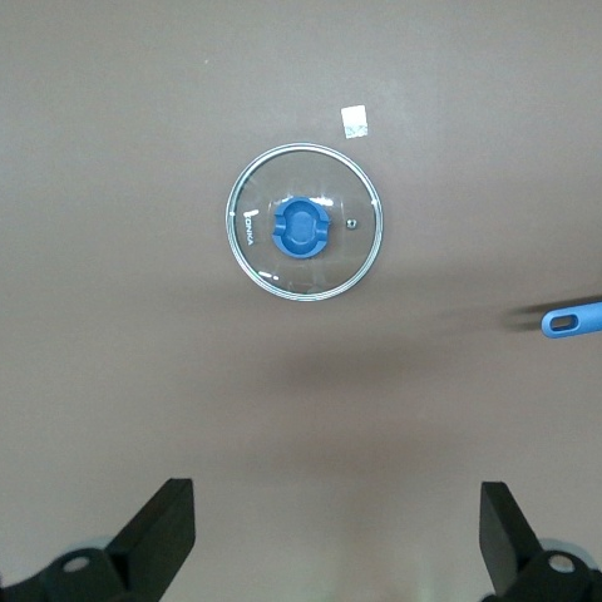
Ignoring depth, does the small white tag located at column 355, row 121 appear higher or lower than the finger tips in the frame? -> higher
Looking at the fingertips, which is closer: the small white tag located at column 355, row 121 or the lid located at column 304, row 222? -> the lid
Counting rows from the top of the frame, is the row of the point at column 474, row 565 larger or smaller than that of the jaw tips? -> larger
